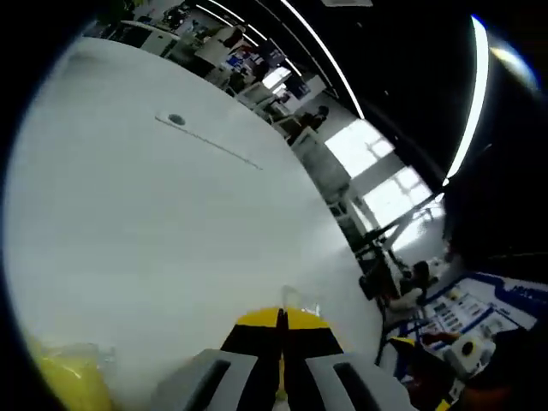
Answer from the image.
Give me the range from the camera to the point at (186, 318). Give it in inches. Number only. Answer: 4.9
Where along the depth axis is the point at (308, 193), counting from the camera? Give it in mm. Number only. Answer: 671
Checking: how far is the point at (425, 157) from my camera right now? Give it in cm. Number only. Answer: 297.7
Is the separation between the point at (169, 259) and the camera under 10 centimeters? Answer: no
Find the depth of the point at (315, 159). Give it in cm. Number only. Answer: 98.4
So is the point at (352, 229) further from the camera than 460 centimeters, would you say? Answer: no
